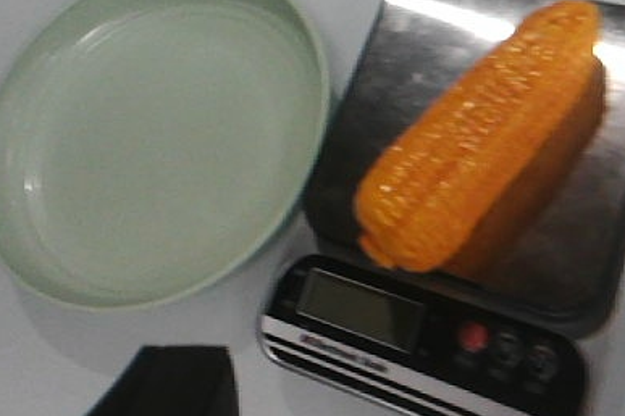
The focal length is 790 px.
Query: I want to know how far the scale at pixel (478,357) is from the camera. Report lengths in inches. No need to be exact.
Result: I'd estimate 13 in.
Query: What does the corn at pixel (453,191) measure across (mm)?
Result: That'd be about 61 mm.
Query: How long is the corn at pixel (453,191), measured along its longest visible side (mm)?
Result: I'd guess 118 mm.
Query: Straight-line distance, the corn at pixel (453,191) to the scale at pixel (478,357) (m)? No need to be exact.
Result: Best guess: 0.07 m.
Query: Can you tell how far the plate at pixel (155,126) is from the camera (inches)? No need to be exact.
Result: The plate at pixel (155,126) sits about 17 in away.
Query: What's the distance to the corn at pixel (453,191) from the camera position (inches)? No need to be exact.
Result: It's about 12 in away.
